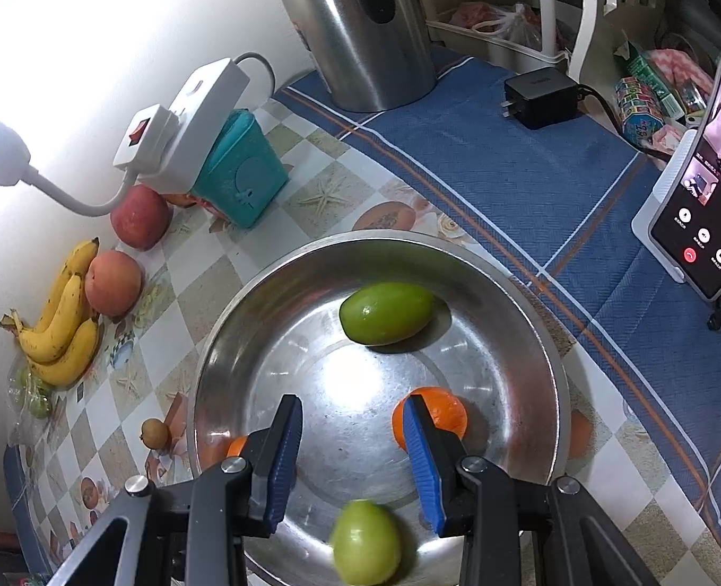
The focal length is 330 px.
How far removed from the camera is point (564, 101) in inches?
8.62

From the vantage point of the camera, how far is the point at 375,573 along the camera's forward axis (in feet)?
0.40

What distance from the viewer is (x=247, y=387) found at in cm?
21.9

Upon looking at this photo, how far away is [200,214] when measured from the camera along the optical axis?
32.3 cm

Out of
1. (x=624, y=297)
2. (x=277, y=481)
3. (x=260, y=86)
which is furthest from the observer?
(x=260, y=86)

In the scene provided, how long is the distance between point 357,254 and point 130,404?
0.882ft

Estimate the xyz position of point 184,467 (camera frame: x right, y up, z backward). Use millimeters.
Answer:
(-147, -143, -214)

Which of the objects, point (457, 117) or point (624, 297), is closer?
point (624, 297)

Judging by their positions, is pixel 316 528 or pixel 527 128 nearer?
pixel 316 528

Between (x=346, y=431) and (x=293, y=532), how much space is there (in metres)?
0.08

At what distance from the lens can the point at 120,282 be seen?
0.28m

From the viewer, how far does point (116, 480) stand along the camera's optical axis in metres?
0.23

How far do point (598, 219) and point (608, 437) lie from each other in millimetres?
156

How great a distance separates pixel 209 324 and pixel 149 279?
0.423ft

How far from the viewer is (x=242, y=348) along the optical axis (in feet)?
0.72

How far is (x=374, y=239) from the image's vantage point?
7.96 inches

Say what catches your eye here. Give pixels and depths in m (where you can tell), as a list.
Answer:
- bananas (62,327)
- steel bowl (224,338): 0.213 m
- kettle (356,25)

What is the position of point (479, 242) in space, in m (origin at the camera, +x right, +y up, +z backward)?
(0.084, 0.036, -0.216)
